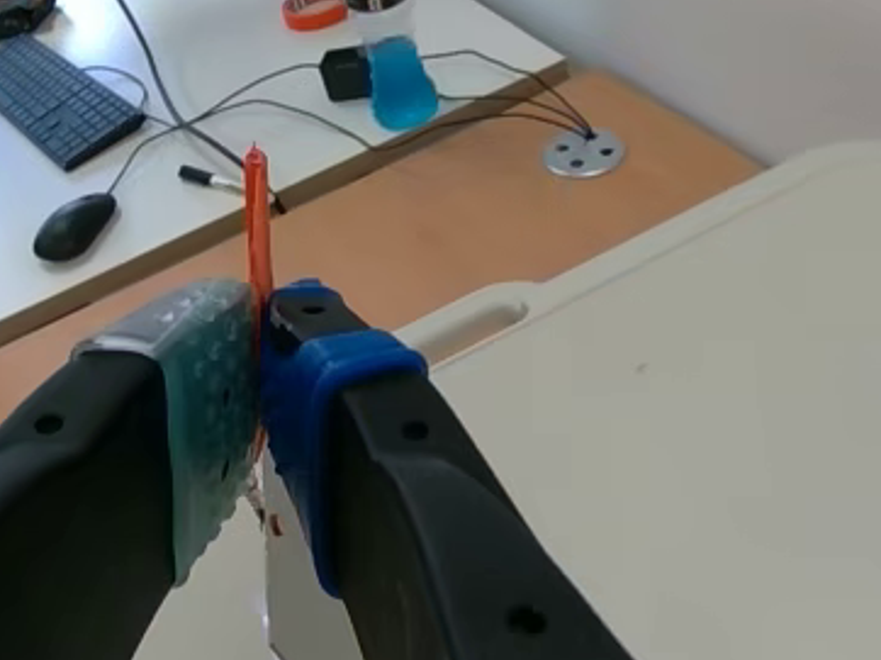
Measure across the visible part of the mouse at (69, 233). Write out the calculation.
Physical size ≈ 9.8 cm
Opposite edges: (43, 259), (109, 194)
Apparent size = √((109 − 43)² + (259 − 194)²) = 93 px
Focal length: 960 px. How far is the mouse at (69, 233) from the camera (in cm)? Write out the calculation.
Distance = focal length × physical size ÷ apparent size = 960 × 9.8 ÷ 93 = 101.2 cm
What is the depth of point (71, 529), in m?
0.085
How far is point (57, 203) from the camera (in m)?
1.050
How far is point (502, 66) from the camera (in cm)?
103.6
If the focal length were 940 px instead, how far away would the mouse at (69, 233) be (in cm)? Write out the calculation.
Distance = focal length × physical size ÷ apparent size = 940 × 9.8 ÷ 93 = 99.1 cm
